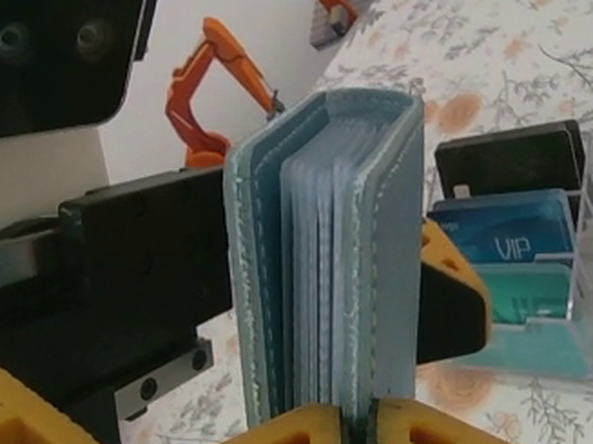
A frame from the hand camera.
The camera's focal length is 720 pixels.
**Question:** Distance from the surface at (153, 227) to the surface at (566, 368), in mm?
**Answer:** 249mm.

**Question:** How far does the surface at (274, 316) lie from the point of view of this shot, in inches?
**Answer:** 3.9in.

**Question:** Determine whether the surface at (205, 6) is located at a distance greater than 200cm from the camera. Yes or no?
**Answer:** No.

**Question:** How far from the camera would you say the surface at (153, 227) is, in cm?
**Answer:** 18.3cm.

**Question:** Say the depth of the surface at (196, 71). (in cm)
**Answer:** 76.7cm.

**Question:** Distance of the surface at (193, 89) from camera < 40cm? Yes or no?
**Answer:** No.

